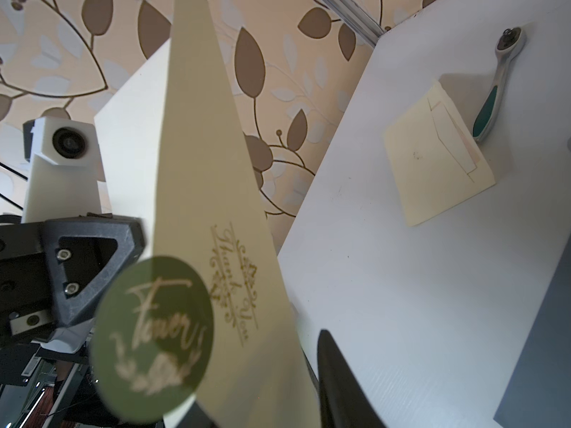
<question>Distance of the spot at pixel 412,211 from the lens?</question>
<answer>The camera is separated from the spot at pixel 412,211 by 35.6 centimetres.</answer>
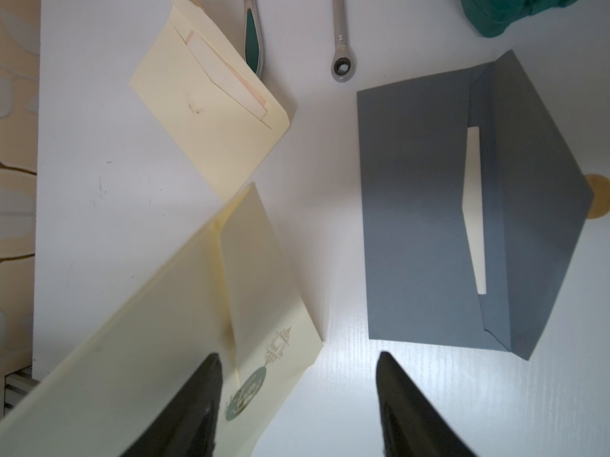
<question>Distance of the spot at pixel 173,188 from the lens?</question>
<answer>The camera is separated from the spot at pixel 173,188 by 31.7 centimetres.</answer>
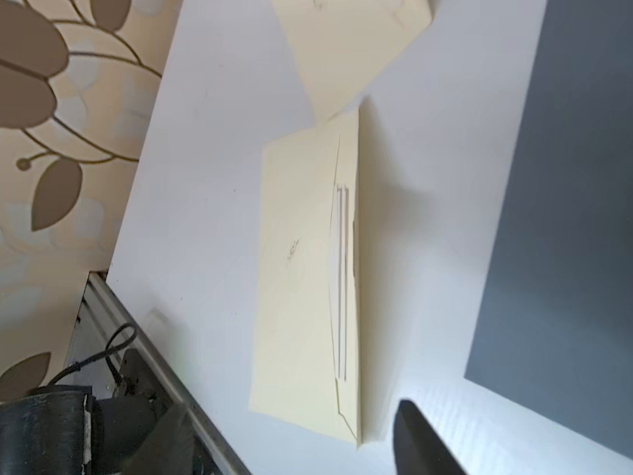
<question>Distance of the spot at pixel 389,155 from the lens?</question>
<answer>The camera is separated from the spot at pixel 389,155 by 26.8 centimetres.</answer>
